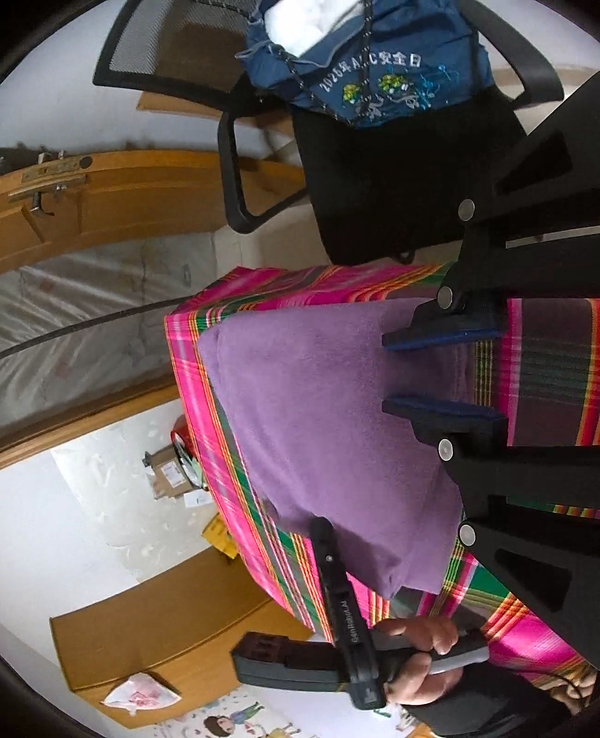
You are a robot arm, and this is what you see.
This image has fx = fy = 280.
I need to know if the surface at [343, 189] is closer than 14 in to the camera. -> No
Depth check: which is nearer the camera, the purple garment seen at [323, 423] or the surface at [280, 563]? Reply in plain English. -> The purple garment seen at [323, 423].
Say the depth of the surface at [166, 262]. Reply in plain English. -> It's roughly 53.9 in from the lens.
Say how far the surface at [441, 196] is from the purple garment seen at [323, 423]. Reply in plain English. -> About 15.7 in, straight-line.
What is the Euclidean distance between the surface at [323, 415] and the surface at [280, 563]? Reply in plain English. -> That's roughly 17.0 in.
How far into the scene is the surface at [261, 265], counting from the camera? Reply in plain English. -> The depth is 53.3 in.
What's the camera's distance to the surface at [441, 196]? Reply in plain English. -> Roughly 13.6 in from the viewpoint.
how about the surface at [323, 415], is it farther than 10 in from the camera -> No
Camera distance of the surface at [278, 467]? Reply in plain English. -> Close to 7.8 in.
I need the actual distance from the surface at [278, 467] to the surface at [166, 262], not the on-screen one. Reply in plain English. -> It's about 62.4 in.
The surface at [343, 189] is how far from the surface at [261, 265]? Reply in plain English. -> Straight line: 38.7 in.
